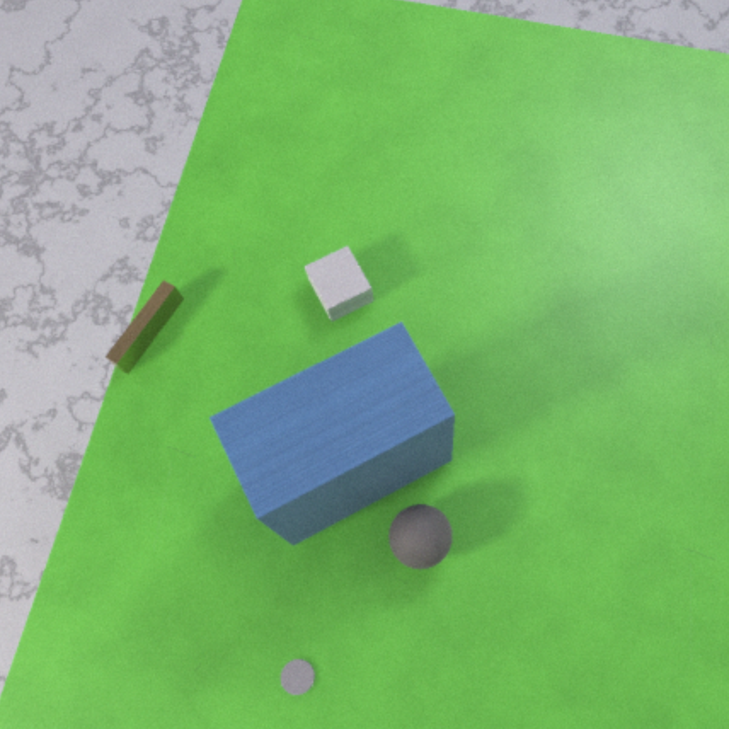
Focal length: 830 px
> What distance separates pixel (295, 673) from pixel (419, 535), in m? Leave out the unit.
0.12
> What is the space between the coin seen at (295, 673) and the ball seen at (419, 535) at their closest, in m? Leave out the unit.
0.09
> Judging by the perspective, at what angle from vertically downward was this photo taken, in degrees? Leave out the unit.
20
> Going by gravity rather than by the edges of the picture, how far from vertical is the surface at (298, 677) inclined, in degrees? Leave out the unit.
90
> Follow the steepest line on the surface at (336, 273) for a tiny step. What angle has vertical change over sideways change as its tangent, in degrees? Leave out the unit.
0
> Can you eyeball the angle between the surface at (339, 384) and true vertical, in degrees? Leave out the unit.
90
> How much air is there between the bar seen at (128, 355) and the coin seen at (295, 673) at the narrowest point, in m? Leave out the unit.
0.24
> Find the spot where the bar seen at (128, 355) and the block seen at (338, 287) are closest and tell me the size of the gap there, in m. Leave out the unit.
0.10
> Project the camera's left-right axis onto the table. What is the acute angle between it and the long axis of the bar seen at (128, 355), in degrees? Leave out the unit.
58
